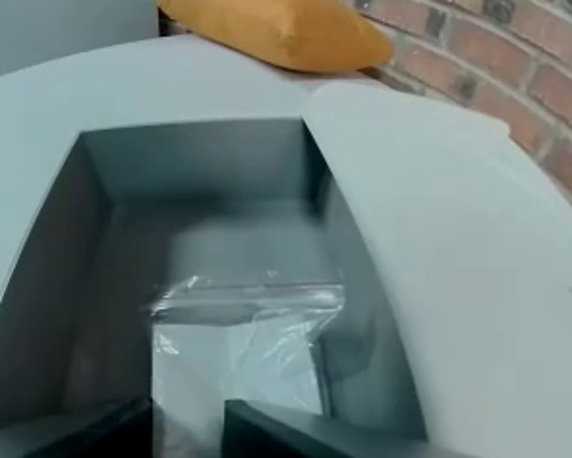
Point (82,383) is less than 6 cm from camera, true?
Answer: Nope
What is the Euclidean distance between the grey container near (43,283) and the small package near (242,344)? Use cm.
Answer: About 9 cm, straight-line.
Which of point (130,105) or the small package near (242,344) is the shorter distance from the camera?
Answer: It looks like the small package near (242,344) is nearer.
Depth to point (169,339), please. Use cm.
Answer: It's 11 cm away.
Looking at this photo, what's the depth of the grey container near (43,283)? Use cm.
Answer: Around 9 cm.
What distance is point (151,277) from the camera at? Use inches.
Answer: Estimated at 5 in.
